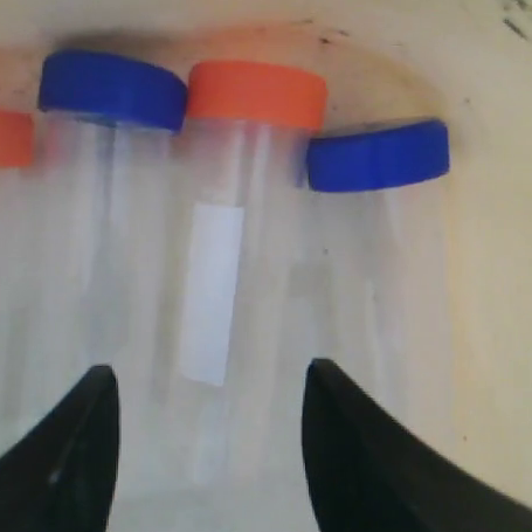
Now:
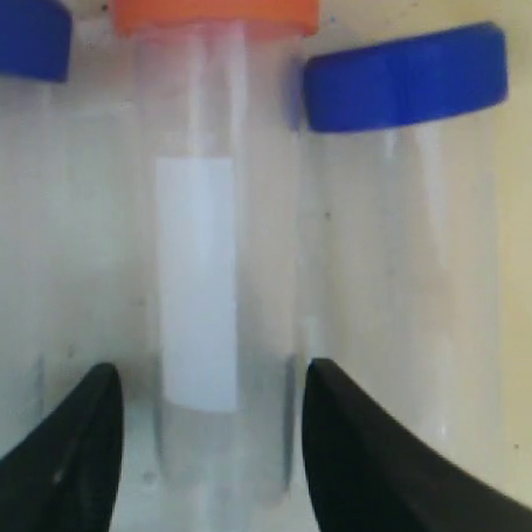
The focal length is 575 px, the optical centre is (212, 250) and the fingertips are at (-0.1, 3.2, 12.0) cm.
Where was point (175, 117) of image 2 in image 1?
[213, 177]
